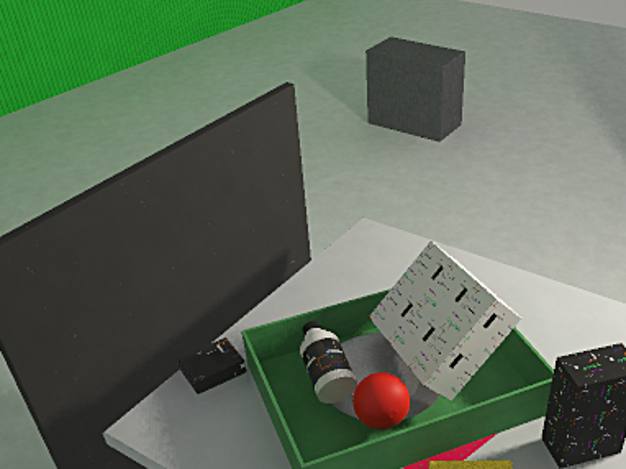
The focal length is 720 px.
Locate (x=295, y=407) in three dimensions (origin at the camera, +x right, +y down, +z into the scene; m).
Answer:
(-0.026, 0.268, 1.100)

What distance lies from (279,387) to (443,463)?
1.011ft

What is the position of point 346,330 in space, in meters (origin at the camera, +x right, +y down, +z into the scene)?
(0.059, 0.165, 1.223)

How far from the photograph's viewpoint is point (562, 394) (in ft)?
3.004

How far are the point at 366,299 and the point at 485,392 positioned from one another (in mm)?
253

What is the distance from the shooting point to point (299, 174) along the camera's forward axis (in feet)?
5.290

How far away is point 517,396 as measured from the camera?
992 millimetres

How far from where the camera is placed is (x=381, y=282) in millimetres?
1356

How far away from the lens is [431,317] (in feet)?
3.490

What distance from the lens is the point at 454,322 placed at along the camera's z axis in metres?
1.022

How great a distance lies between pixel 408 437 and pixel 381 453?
0.044m

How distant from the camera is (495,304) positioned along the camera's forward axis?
0.988m

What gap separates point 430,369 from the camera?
3.313ft

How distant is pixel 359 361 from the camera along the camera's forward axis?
1169 millimetres

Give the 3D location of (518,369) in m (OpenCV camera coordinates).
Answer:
(0.332, 0.217, 1.117)
